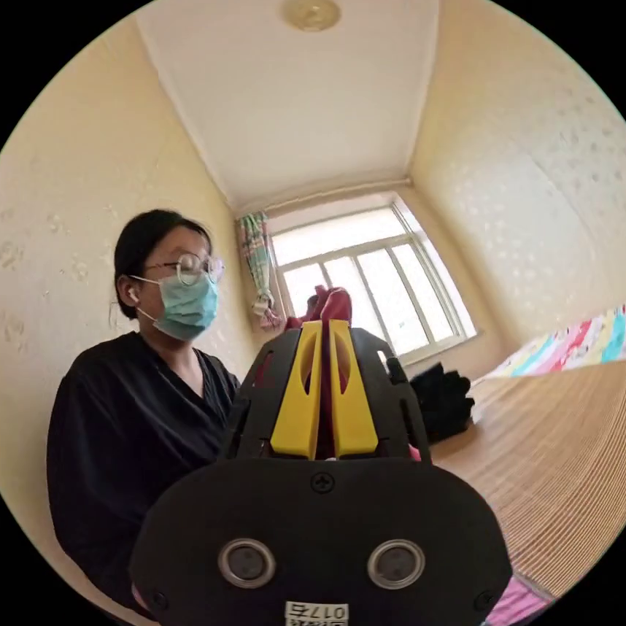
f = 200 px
From the viewpoint of this photo, the point at (x=370, y=190) is 2.41 m away.
Along the camera's viewing axis, the point at (x=253, y=424) is 0.06 m out.
The distance from the point at (x=397, y=287) to the point at (x=473, y=371) is 1.21 m.
Measured point to point, the point at (x=261, y=268) and the point at (x=438, y=333) are 2.07 m apart.
The point at (x=261, y=268) is at a depth of 2.18 m.
In this image, the depth of the point at (x=473, y=371) is roughly 1.55 m.
A string stretched from the point at (x=253, y=424) to the point at (x=418, y=218) would measure 2.76 m.
Along the camera's viewing axis, the point at (x=397, y=287) is 2.20 m out.
